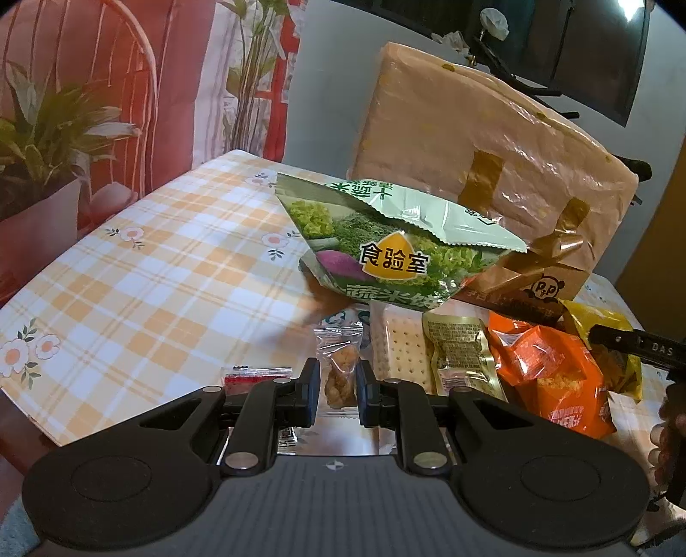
Input: What is the distance between the camera and the green chip bag seen at (386,253)?
Output: Roughly 18.7 centimetres.
Input: Find a gold sachet. Give the pixel, then the depth in centimeters.
Output: (461,356), 21.3 centimetres
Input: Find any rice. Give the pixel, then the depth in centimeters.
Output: I can't find the rice in this picture.
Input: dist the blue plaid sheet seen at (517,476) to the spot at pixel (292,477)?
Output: This photo doesn't show any blue plaid sheet.
Input: Where in the image do you see a brown paper bag, and how far from the camera (in centimeters)?
Output: (480,172), 24.4 centimetres
